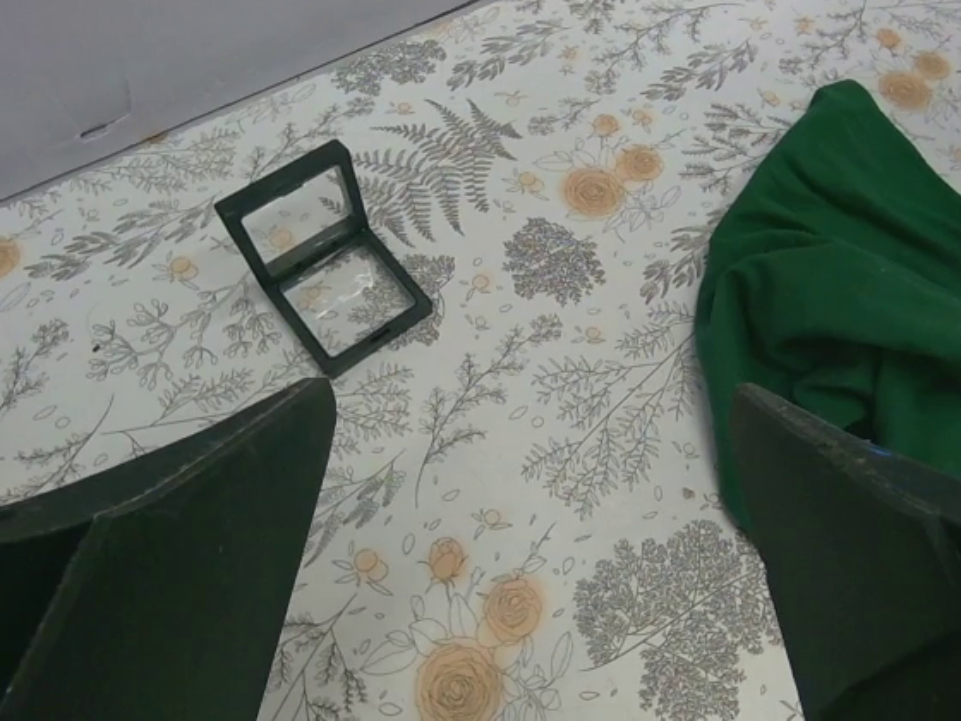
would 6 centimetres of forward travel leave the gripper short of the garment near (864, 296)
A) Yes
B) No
A
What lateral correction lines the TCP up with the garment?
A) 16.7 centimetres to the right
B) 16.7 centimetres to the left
A
